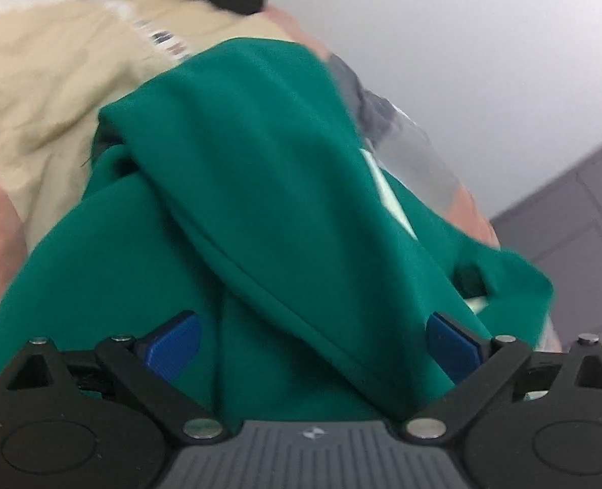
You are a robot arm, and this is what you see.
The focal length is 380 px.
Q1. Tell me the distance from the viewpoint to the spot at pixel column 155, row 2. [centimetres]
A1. 34.0 cm

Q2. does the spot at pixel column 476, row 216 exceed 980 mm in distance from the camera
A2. no

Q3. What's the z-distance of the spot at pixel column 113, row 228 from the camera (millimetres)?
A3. 153 mm

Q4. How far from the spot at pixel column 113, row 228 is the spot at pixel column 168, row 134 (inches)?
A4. 1.9 in

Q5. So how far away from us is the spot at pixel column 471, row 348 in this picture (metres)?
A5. 0.101 m

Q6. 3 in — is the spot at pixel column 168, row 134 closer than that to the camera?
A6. no

